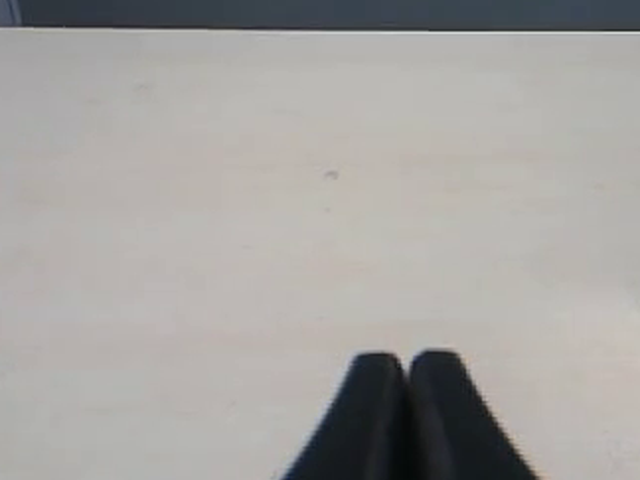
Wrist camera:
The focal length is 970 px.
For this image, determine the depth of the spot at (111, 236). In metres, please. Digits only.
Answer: 0.496
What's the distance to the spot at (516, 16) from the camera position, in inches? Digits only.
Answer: 38.5
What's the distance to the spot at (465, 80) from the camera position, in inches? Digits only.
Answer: 24.8
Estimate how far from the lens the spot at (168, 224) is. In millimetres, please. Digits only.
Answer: 503
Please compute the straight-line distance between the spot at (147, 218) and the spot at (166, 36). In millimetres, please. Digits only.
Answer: 229
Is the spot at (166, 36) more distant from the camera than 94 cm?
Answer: No
